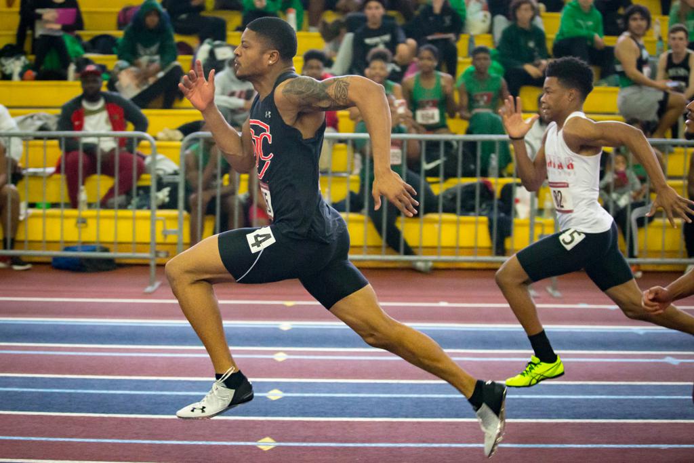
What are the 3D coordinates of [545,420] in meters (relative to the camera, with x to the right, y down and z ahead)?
(1.15, 1.10, 5.28)

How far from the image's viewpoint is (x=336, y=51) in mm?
12477

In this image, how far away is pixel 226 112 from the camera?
1076 cm

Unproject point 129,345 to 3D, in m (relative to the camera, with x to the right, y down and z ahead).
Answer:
(-1.63, 0.86, 6.86)

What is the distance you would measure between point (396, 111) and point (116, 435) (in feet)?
19.3

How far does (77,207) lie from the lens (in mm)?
9797

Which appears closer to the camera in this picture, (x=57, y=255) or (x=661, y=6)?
(x=57, y=255)

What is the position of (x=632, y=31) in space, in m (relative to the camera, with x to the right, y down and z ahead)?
(3.56, -2.49, 11.37)

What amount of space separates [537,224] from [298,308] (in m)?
3.00

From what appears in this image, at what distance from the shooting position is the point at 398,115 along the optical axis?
998 cm

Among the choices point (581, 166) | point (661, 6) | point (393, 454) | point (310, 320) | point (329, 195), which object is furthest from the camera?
point (661, 6)

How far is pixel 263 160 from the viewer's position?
4.31 m

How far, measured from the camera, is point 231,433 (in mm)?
4957

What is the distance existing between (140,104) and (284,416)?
7.62 m

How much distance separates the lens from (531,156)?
30.9ft

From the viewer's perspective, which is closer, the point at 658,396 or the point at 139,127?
the point at 658,396

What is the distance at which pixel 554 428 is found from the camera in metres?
5.12

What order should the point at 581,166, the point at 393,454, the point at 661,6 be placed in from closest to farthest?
the point at 393,454 < the point at 581,166 < the point at 661,6

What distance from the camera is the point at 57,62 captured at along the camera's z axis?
12.6m

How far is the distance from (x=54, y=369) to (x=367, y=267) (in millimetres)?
4546

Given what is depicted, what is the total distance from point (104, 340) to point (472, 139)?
13.0 feet

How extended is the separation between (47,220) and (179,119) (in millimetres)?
2536

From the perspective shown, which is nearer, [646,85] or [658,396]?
[658,396]
